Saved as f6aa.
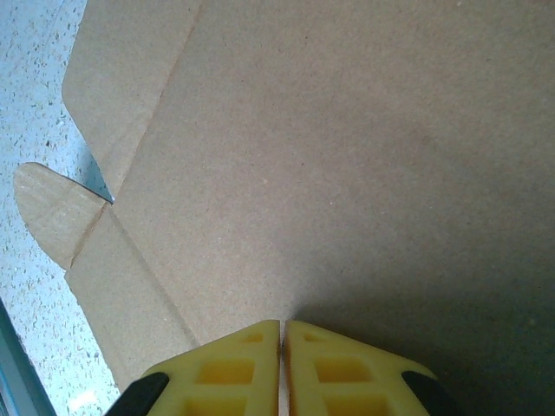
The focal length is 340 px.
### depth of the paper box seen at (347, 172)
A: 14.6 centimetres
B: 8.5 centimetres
B

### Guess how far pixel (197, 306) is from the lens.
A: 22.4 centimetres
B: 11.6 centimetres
B

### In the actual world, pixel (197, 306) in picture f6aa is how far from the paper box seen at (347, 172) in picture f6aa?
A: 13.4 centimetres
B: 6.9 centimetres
B

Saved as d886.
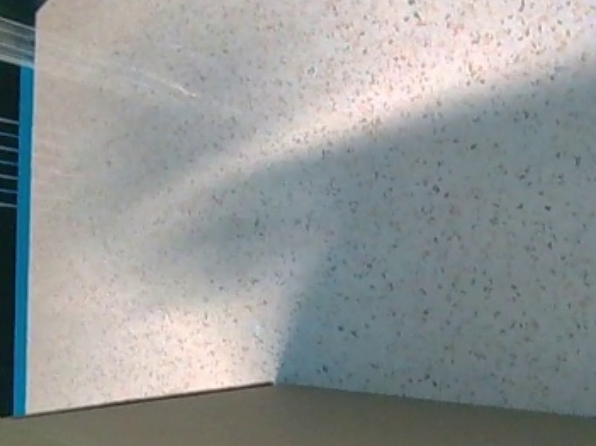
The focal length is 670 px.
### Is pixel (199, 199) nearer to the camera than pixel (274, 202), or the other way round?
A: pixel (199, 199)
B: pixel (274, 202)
B

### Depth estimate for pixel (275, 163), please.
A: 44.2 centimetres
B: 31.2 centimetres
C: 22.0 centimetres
A

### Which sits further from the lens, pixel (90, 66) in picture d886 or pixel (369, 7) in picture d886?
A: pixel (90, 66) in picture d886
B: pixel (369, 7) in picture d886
A

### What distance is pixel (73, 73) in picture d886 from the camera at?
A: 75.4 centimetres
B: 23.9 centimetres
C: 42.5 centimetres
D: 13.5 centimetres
A

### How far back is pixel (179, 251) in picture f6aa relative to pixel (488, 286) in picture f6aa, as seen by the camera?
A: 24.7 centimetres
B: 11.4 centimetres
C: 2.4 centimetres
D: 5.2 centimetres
D

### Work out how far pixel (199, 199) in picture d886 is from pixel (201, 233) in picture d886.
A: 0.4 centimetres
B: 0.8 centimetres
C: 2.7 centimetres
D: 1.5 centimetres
C

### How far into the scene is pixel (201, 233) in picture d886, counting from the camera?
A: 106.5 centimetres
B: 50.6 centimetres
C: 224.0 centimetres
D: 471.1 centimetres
B

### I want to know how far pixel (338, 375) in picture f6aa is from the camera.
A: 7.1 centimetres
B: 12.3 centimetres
A

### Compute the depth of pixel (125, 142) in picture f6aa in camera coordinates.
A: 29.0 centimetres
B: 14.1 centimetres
B

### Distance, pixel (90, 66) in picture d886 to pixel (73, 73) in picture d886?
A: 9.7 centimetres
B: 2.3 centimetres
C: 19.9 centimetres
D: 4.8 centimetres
D

